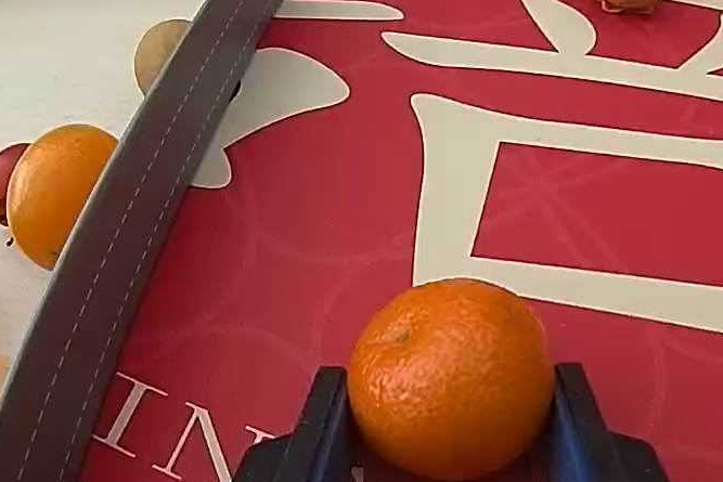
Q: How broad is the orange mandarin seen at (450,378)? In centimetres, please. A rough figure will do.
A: 3 cm
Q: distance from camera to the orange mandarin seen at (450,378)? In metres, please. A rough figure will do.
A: Maybe 0.10 m.
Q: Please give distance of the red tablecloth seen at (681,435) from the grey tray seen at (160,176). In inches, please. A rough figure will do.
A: Around 5 in, point to point.
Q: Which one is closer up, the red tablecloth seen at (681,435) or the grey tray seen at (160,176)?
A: The red tablecloth is nearer the lens.
